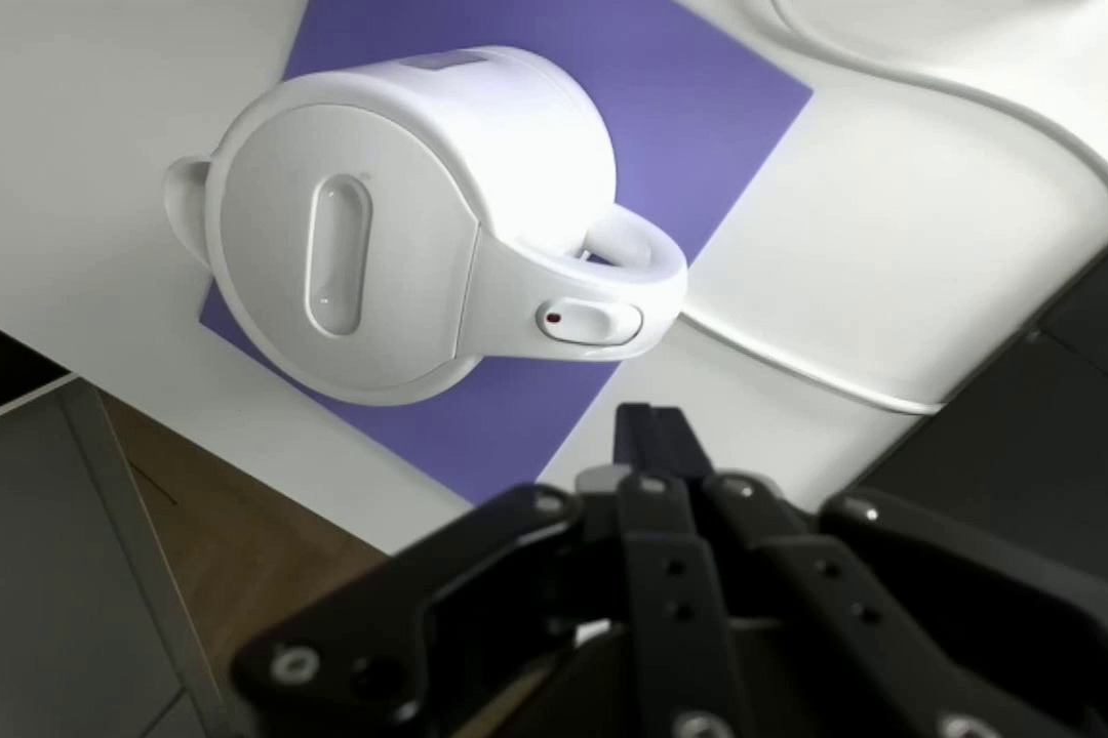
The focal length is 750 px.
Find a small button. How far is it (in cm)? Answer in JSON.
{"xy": [580, 321], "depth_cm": 26.0}
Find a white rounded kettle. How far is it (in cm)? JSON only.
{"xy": [393, 208], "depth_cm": 25.5}
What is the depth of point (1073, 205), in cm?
35.2
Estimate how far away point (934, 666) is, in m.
0.077
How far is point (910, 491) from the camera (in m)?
0.419
